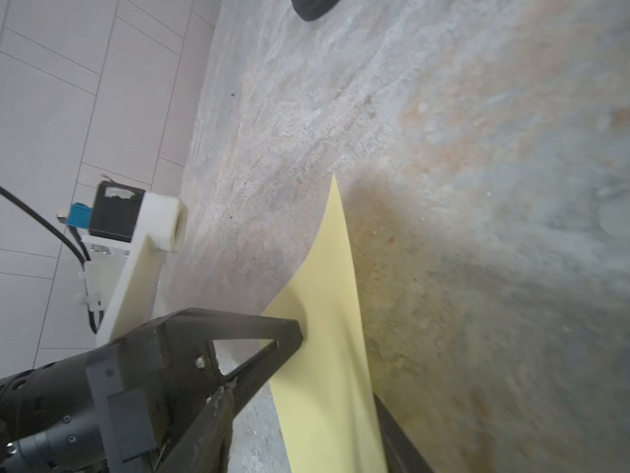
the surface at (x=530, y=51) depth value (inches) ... 5.0
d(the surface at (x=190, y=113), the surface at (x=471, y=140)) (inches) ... 25.7
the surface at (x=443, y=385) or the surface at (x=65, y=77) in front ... surface at (x=443, y=385)
